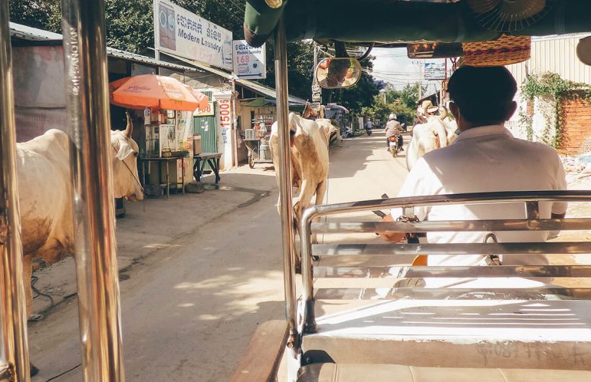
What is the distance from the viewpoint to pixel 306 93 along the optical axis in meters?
31.5

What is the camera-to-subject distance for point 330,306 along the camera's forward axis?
420 cm

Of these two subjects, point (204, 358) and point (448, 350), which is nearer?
point (448, 350)

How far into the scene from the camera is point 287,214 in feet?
9.34

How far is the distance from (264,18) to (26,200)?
2500 mm

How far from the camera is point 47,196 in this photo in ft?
12.9

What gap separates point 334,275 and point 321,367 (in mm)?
416

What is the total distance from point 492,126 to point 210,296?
3641 millimetres

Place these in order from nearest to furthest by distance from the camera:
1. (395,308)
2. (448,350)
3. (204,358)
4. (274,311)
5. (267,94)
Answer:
(448,350) < (395,308) < (204,358) < (274,311) < (267,94)

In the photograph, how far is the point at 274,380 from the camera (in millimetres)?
1668

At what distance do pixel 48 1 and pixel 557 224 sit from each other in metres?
27.7

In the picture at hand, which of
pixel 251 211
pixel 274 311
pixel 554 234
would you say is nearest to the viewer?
pixel 554 234

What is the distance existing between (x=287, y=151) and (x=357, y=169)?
1567 centimetres

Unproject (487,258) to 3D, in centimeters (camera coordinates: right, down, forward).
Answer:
(87, 30, 241)

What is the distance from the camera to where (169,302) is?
5.21 metres

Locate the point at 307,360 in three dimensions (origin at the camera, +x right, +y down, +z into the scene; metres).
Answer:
(0.05, 0.67, 2.05)

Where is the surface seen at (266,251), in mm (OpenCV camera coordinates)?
(-409, 840, 7087)

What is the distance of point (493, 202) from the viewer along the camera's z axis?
2.07m

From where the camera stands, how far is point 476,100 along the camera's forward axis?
2617 mm

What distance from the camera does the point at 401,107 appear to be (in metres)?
79.2

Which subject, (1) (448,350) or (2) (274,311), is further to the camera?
(2) (274,311)

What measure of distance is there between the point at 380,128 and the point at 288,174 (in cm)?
7593

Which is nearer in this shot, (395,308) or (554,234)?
(395,308)
